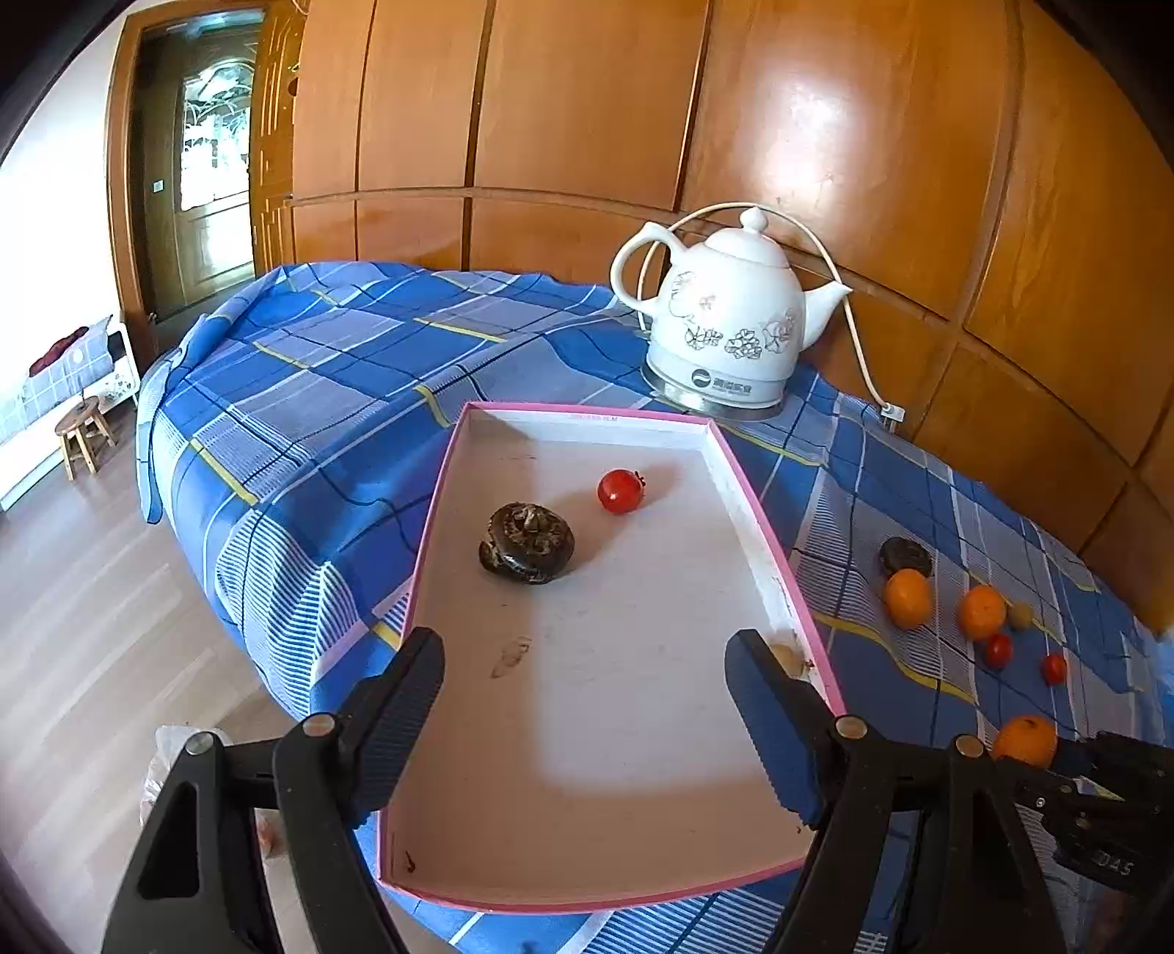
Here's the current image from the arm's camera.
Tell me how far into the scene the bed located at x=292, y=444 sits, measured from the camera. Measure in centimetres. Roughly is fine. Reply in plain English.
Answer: That's 30 cm.
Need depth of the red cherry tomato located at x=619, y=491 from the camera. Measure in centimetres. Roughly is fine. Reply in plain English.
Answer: That's 27 cm.
